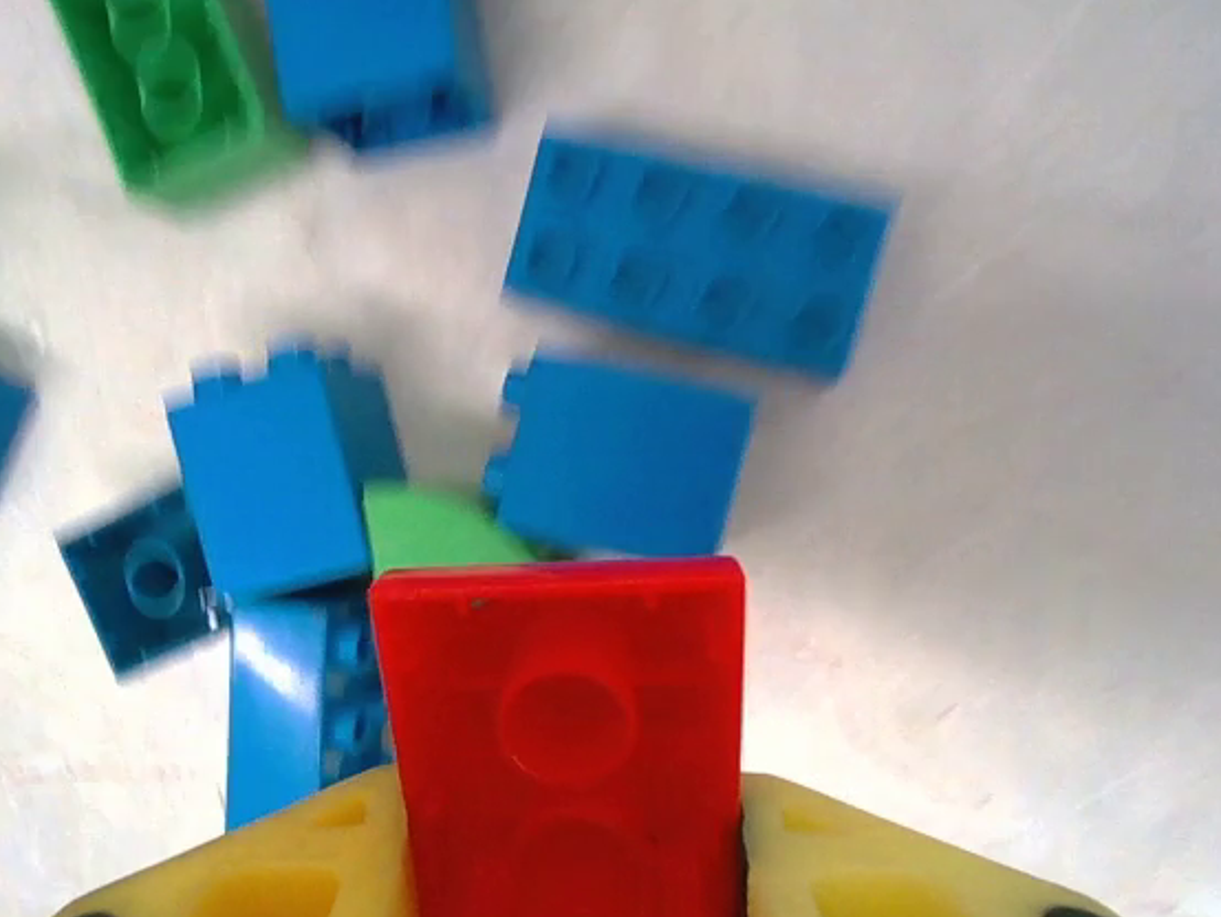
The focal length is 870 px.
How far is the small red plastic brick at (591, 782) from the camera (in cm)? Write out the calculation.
Real size ≈ 2.9 cm
Endpoints: (402, 782), (739, 782)
Size in pixels = 739 − 402 = 337 px
Distance from the camera = focal length × real size ÷ size in pixels = 870 × 2.9 ÷ 337 = 7.5 cm
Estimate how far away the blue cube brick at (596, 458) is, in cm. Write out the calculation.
Real size ≈ 3.8 cm
Endpoints: (515, 441), (732, 489)
Size in pixels = √((732 − 515)² + (489 − 441)²) = 222 px
Distance from the camera = focal length × real size ÷ size in pixels = 870 × 3.8 ÷ 222 = 14.9 cm
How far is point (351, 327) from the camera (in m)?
0.186
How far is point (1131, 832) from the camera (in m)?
0.168
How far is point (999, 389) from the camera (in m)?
0.166
